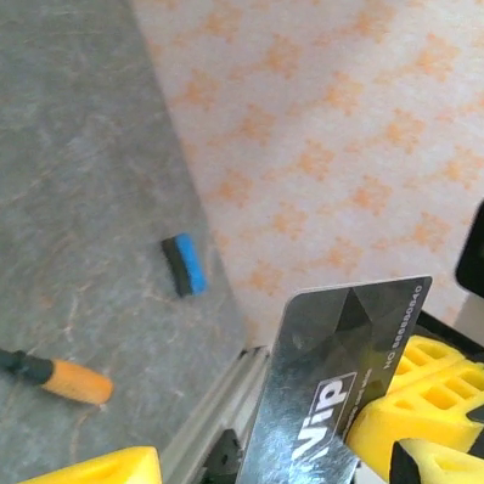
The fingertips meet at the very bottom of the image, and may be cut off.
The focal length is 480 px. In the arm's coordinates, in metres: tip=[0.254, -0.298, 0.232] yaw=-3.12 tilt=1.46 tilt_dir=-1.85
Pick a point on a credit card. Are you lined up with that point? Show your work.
Credit card: at (328, 398)
Going straight down, the gripper lands: left of the image
Offset right in the image ≈ 0.022 m
Offset up in the image ≈ 0.028 m
Image right, in the arm's axes = (cos(yaw), sin(yaw)) = (cos(-3.12), sin(-3.12)) = (-1.000, -0.022)
Image up, in the arm's axes = (-sin(yaw), cos(yaw)) = (0.022, -1.000)
Move = offset right × image right + offset up × image up = 0.022 × (-1.000, -0.022) + 0.028 × (0.022, -1.000) = (-0.021, -0.028) m
Target = tip + move = (0.254, -0.298) + (-0.021, -0.028) = (0.233, -0.326) m
Length of the move = √((-0.021)² + (-0.028)²) = 0.035 m
Lined up (within 0.02 m)? 0.035 ≥ 0.02, so no
